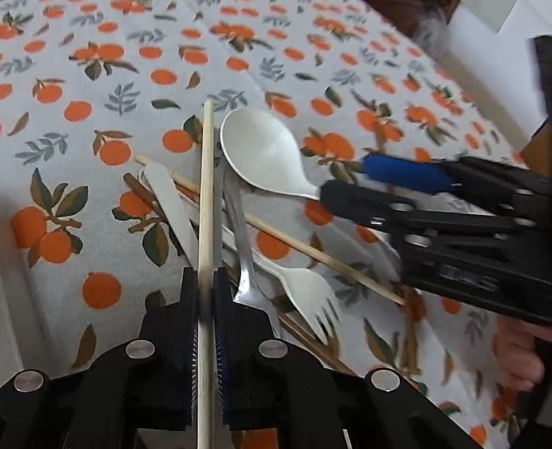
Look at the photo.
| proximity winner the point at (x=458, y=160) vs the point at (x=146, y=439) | the point at (x=146, y=439) |
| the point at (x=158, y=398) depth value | 0.071 m |
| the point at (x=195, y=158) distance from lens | 0.231 m |
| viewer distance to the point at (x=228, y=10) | 0.348 m |
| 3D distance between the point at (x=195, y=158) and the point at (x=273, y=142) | 0.053 m |
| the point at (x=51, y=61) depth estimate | 0.239 m |
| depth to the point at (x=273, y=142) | 0.236 m |
